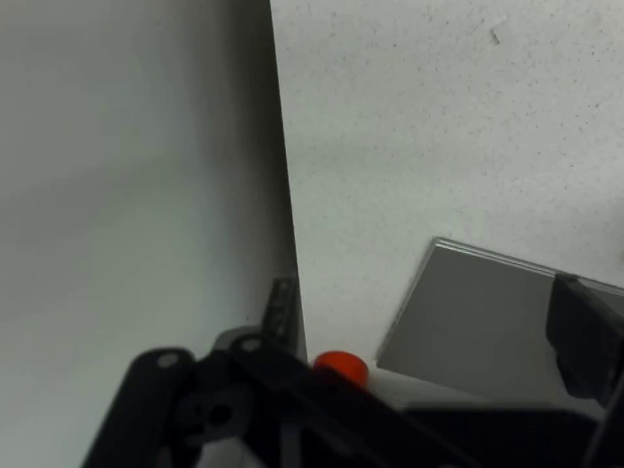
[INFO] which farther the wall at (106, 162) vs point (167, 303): point (167, 303)
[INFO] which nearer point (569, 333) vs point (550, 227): point (569, 333)
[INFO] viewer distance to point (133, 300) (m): 0.43
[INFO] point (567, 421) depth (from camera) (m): 0.09
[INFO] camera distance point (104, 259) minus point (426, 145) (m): -0.08
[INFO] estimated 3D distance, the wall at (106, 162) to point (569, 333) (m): 0.34
